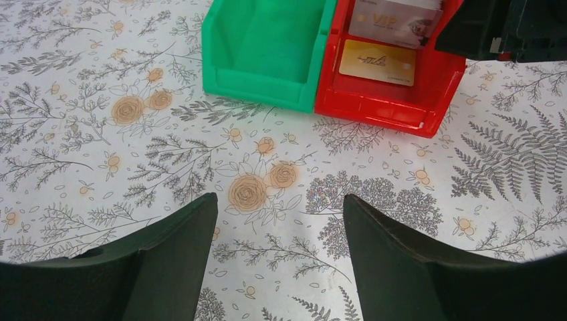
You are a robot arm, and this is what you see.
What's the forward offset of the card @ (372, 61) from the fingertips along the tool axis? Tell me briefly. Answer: 23.0 centimetres ahead.
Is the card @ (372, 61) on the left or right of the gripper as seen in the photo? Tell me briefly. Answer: From what I can see, right.
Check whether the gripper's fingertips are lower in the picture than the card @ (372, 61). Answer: Yes.
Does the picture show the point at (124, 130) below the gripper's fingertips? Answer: No.
